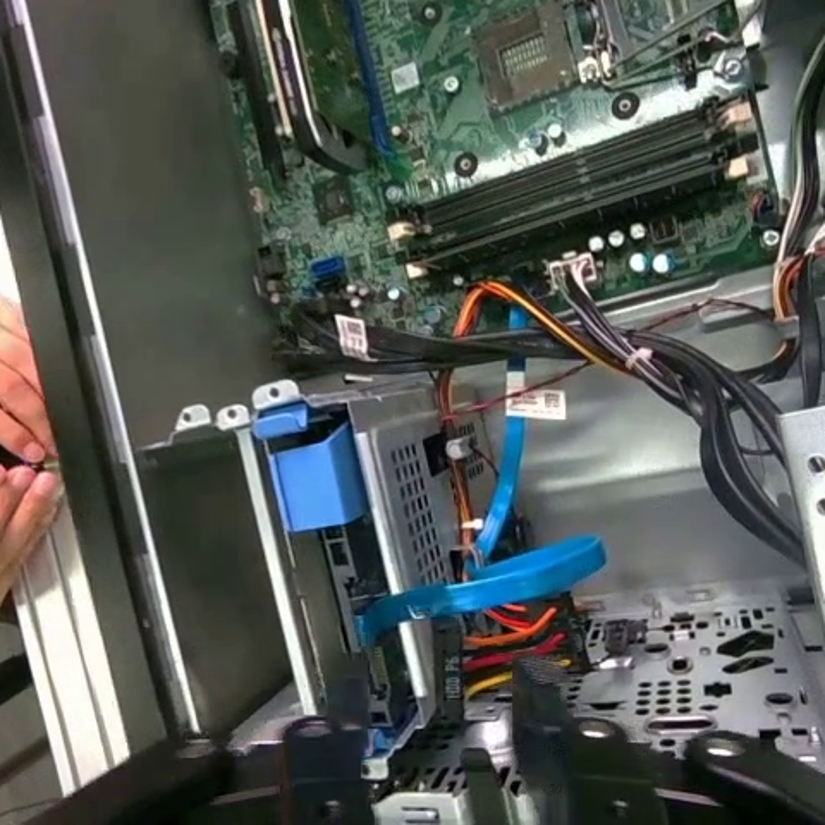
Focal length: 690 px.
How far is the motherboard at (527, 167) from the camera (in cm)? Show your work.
True span ≈ 25.5 cm
Endpoints: (246, 167), (765, 167)
Span in pixels = 765 - 246 = 519 px
Distance = focal length * true span / span in pixels = 690 * 25.5 / 519 = 33.9 cm
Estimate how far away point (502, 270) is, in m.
0.319
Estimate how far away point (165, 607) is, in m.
0.230
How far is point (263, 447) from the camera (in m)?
0.228
